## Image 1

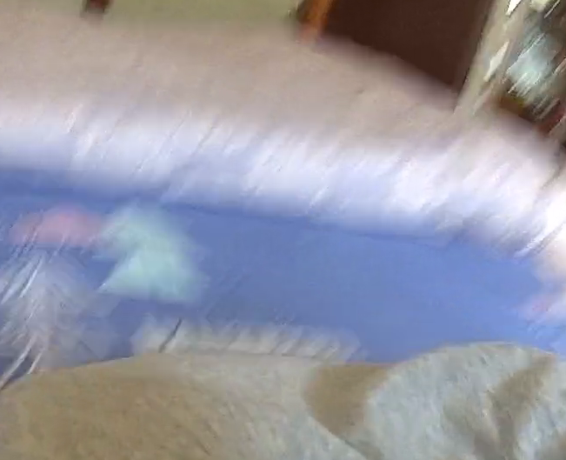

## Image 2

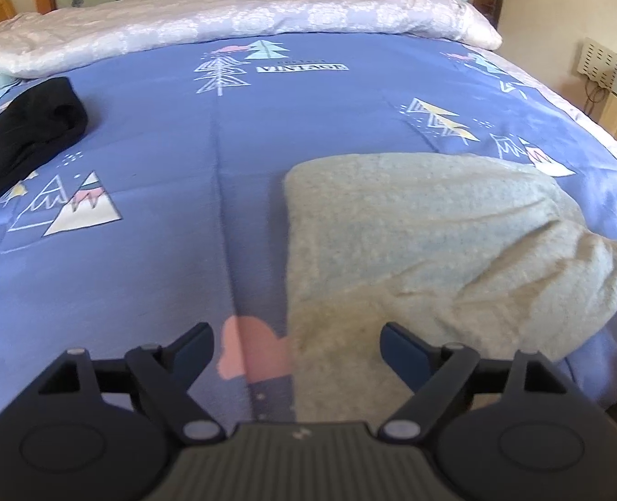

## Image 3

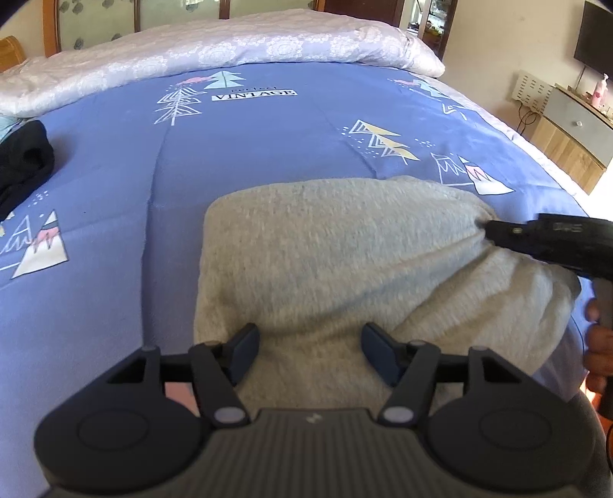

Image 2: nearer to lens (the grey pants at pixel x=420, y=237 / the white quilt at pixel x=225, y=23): The grey pants
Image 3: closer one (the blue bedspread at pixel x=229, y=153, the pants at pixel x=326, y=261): The pants
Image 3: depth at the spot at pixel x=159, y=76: 54.8 cm
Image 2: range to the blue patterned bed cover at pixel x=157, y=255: 23.6 cm
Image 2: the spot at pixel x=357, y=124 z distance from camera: 39.2 cm
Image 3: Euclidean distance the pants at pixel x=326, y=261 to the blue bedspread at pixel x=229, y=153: 23.3 cm
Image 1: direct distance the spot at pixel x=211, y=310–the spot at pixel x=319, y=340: 8.4 cm
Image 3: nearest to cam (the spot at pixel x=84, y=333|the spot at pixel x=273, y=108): The spot at pixel x=84, y=333
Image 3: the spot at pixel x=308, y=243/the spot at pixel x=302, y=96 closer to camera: The spot at pixel x=308, y=243
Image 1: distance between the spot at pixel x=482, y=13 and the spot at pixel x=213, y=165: 228.0 cm
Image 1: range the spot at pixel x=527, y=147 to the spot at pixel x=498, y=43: 200.4 cm
